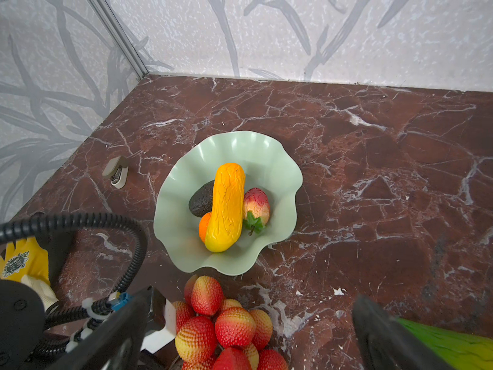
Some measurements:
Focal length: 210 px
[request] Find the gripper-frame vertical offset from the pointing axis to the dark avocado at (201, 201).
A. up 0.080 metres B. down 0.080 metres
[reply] B
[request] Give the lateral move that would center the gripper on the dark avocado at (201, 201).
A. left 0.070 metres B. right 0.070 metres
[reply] A
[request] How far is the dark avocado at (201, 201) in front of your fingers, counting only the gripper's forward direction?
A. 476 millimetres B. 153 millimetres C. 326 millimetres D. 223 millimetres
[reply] D
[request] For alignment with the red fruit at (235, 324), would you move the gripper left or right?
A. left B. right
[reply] A
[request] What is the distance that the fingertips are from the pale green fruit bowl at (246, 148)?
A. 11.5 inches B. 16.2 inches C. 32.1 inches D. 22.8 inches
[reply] A
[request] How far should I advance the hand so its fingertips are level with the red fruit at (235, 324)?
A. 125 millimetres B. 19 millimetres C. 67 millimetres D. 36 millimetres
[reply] C
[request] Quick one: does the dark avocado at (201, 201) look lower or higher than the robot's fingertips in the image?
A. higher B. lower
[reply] A
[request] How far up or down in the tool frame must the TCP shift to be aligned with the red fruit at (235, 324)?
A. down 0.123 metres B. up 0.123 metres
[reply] A
